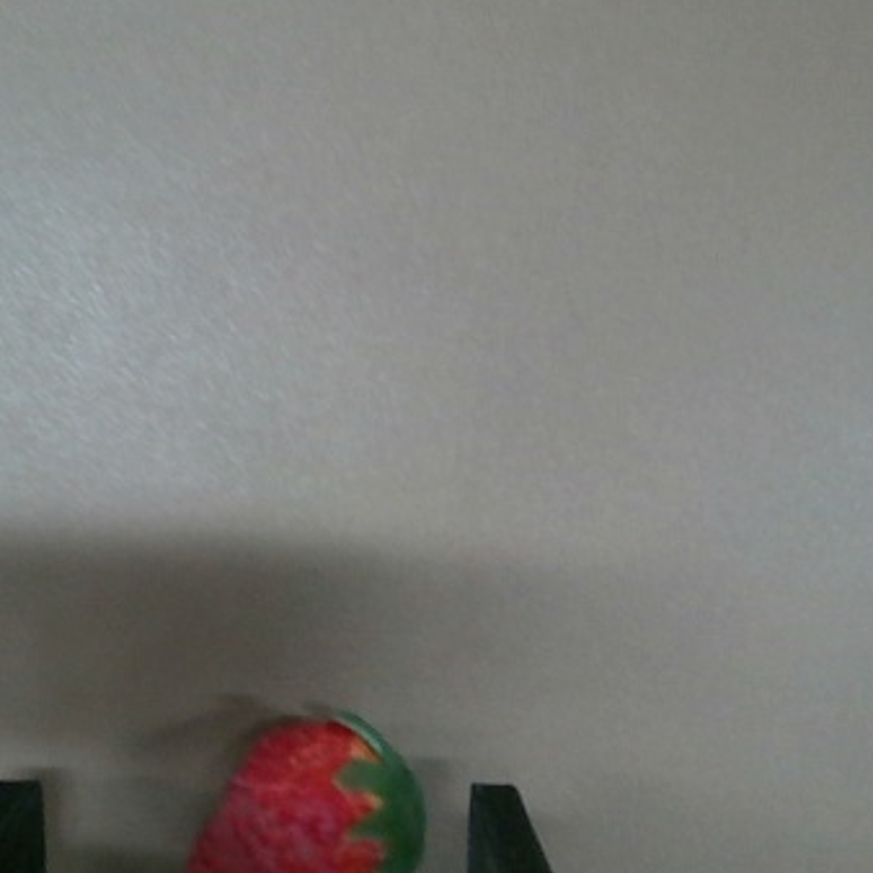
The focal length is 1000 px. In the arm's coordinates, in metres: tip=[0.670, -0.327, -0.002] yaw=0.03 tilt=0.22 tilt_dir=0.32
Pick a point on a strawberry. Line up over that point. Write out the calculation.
Strawberry: pixel (313, 840)
Where the gripper would land: (255, 828)
Gap right in the image ≈ 0.006 m
Gap up in the image ≈ 0.003 m
Image right, in the arm's axes = (cos(yaw), sin(yaw)) = (cos(0.03), sin(0.03)) = (1.000, 0.030)
Image up, in the arm's axes = (-sin(yaw), cos(yaw)) = (-0.030, 1.000)
Move = gap right · image right + gap up · image up = 0.006 · (1.000, 0.030) + 0.003 · (-0.030, 1.000) = (0.006, 0.003) m
New position = tip + move = (0.670, -0.327) + (0.006, 0.003) = (0.676, -0.324) m
Length of the move = √(0.006² + 0.003²) = 0.007 m
Lined up before the move (within 0.02 m)? 0.007 < 0.02, so yes
